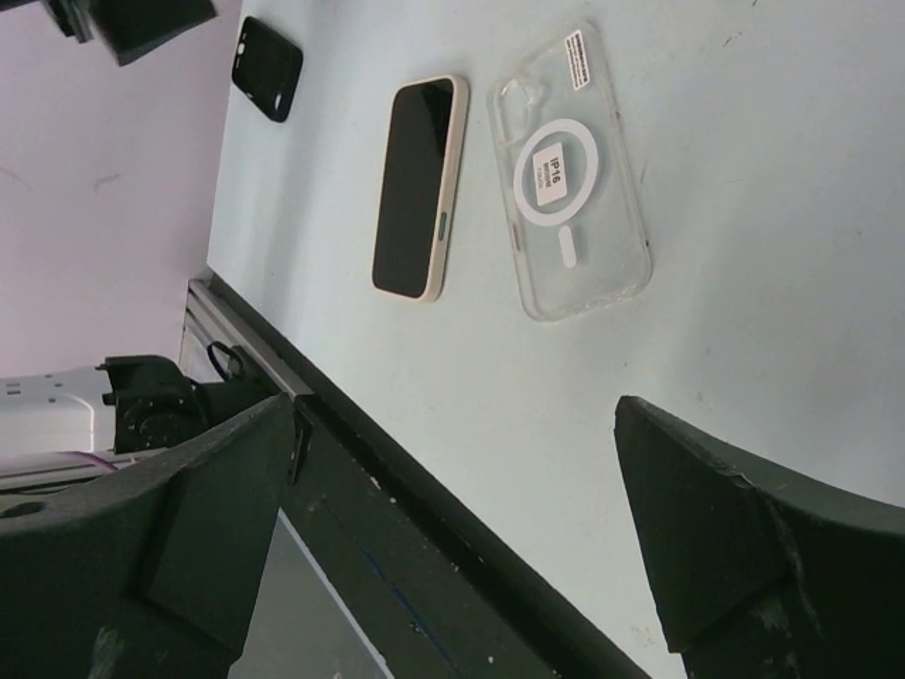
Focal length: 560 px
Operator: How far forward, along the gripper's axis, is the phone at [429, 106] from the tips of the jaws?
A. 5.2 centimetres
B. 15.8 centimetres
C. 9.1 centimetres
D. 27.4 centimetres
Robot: D. 27.4 centimetres
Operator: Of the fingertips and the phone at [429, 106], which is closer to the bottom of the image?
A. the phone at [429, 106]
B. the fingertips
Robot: B. the fingertips
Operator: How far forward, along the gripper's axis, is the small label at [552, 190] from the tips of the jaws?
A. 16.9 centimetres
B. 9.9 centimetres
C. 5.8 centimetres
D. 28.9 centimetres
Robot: A. 16.9 centimetres
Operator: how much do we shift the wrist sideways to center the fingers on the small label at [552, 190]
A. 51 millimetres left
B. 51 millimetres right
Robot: B. 51 millimetres right
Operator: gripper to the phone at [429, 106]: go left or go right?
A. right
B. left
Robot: B. left
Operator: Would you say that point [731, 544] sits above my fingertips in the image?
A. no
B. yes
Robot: A. no
